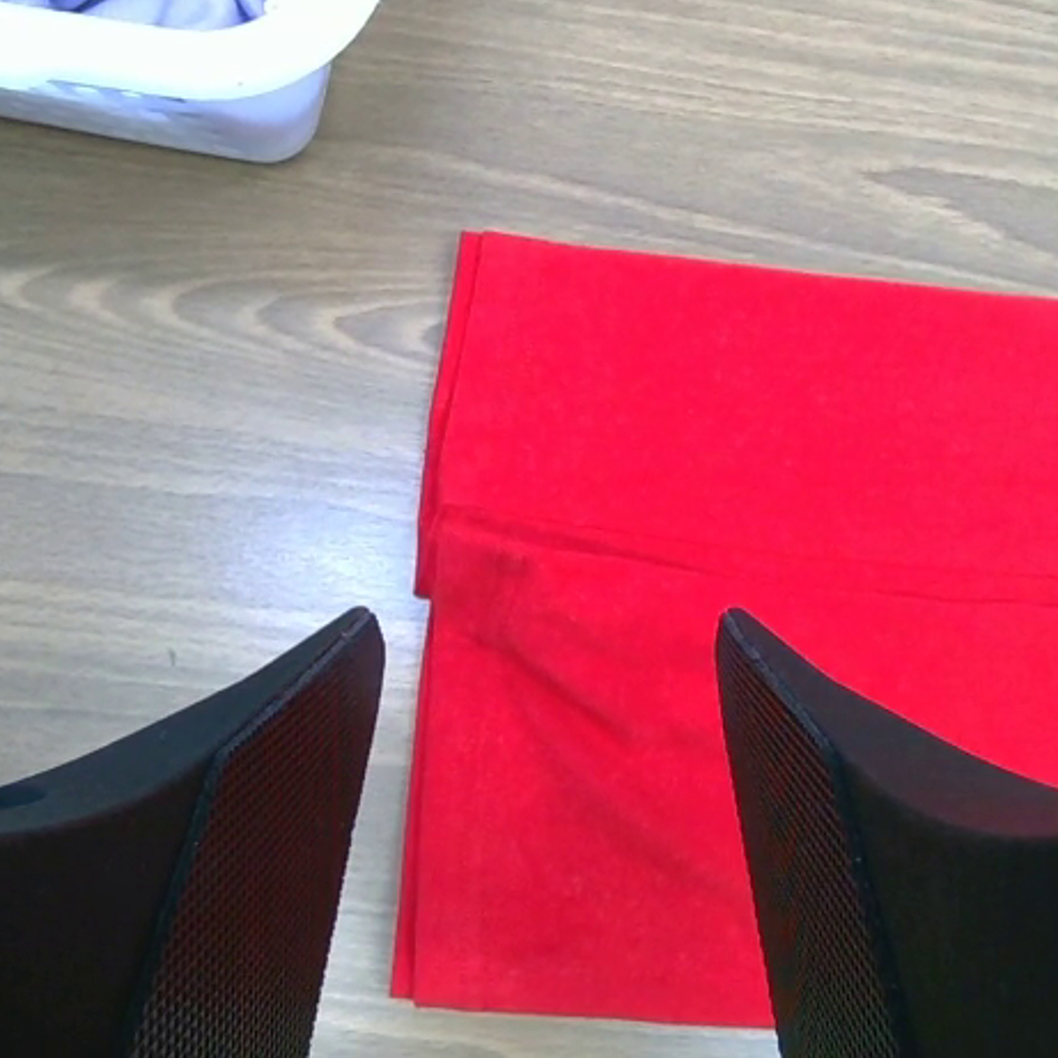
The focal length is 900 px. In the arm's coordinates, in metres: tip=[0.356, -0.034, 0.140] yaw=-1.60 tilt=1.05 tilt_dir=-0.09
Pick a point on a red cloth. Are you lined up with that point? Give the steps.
Red cloth: pixel (1022, 512)
Where the gripper would land if lowered straight down: (519, 652)
Offset right in the image ≈ 0.161 m
Offset up in the image ≈ 0.044 m
Image right, in the arm's axes = (cos(yaw), sin(yaw)) = (cos(-1.60), sin(-1.60)) = (-0.029, -1.000)
Image up, in the arm's axes = (-sin(yaw), cos(yaw)) = (1.000, -0.029)
Move = offset right × image right + offset up × image up = 0.161 × (-0.029, -1.000) + 0.044 × (1.000, -0.029) = (0.039, -0.162) m
Goal = tip + move = (0.356, -0.034) + (0.039, -0.162) = (0.395, -0.196) m
Length of the move = √(0.039² + (-0.162)²) = 0.167 m
Lined up (within 0.02 m)? 0.167 ≥ 0.02, so no
